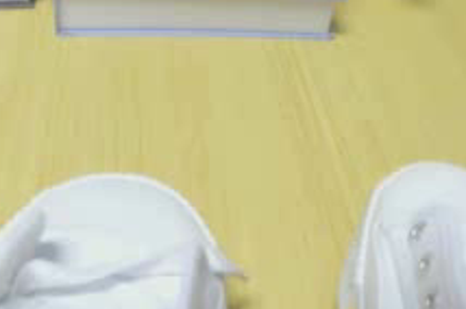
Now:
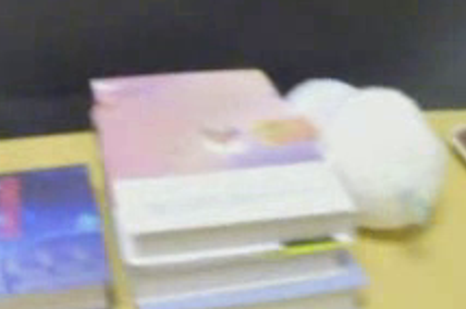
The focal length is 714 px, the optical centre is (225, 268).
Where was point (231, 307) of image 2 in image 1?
[168, 8]
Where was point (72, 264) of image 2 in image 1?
out of view
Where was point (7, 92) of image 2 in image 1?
out of view
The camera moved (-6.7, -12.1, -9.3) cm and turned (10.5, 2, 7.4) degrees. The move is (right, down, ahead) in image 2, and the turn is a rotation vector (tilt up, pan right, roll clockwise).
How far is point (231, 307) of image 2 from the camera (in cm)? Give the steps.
Same point in image 1: (168, 8)
Lens distortion: too large to triangulate
Estimated depth ≈ 48.8 cm
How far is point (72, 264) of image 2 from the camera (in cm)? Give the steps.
Same point in image 1: out of view, so can't triangulate
Estimated depth ≈ 48.8 cm
